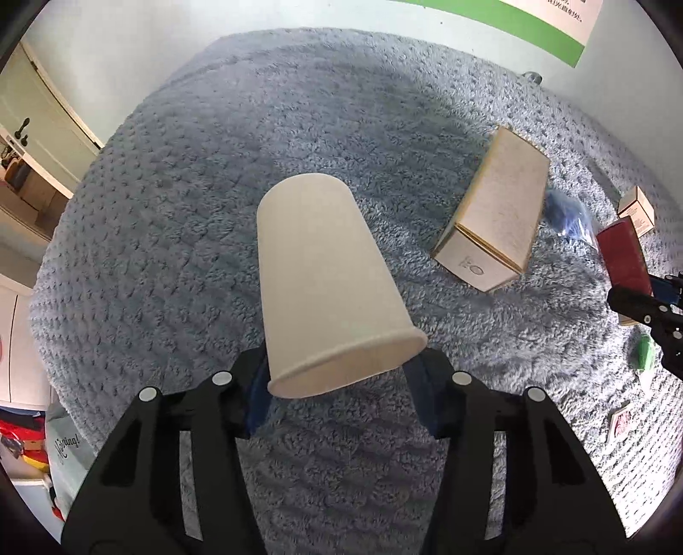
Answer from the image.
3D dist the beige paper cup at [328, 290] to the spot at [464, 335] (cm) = 10.7
